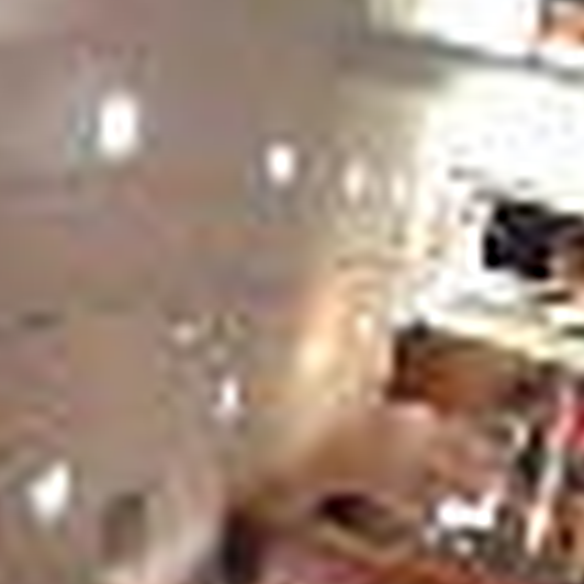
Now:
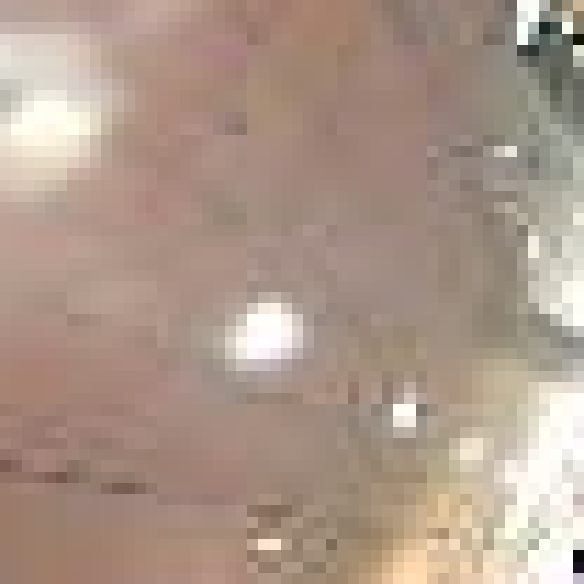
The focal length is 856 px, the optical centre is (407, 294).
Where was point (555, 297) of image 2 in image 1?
[403, 10]
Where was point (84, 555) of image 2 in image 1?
[13, 401]
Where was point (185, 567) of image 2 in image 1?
[113, 378]
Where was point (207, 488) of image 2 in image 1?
[110, 297]
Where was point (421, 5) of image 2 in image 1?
out of view
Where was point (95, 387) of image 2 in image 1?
out of view
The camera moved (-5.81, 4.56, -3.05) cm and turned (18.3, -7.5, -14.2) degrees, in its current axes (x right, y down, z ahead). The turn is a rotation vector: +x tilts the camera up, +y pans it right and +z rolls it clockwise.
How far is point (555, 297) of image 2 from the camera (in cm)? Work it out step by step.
Same point in image 1: (403, 10)
Lens distortion: too large to triangulate
Depth by eye ≈ 661.7 cm
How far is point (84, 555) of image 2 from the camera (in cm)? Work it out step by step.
Same point in image 1: (13, 401)
Lens distortion: too large to triangulate
Depth by eye ≈ 339.2 cm
